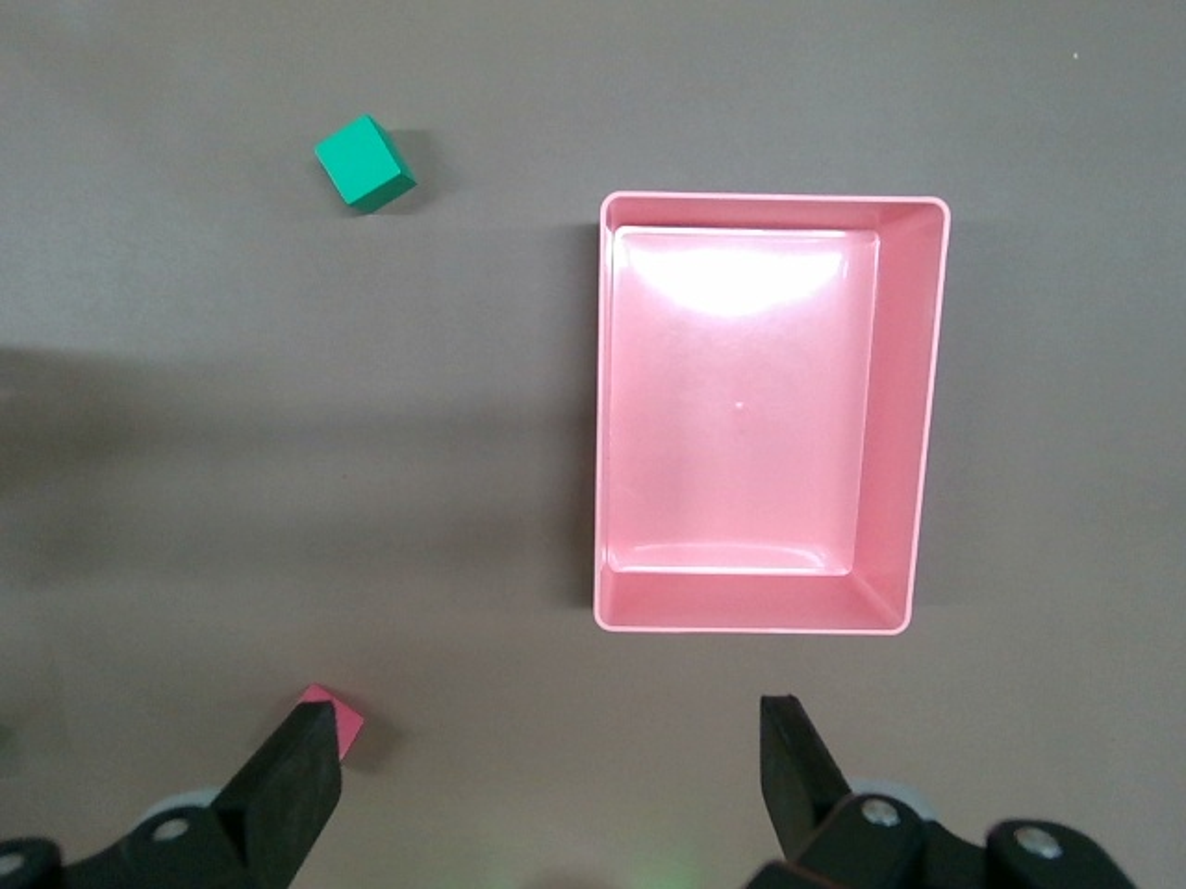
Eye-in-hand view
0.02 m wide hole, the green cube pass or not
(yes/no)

No

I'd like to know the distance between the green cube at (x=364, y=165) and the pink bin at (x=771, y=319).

0.343 m

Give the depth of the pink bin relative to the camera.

0.597 m

